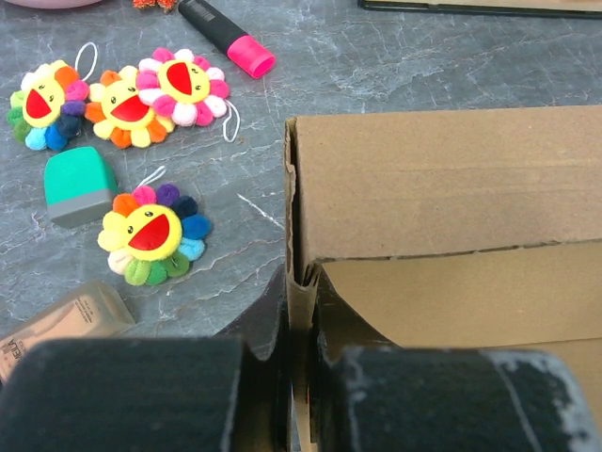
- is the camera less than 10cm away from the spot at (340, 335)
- yep
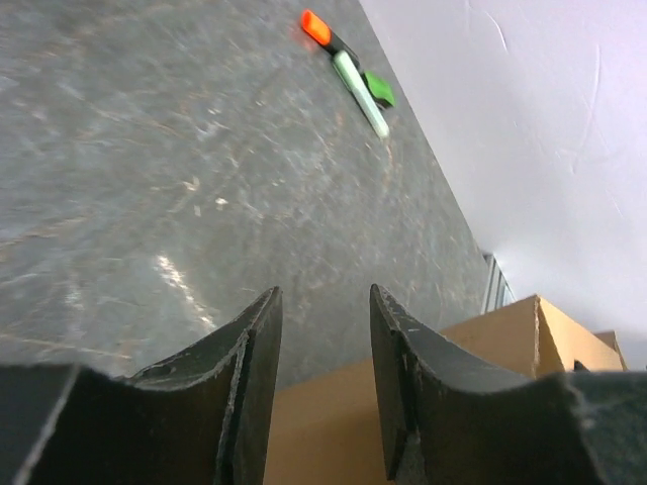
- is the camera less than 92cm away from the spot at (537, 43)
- yep
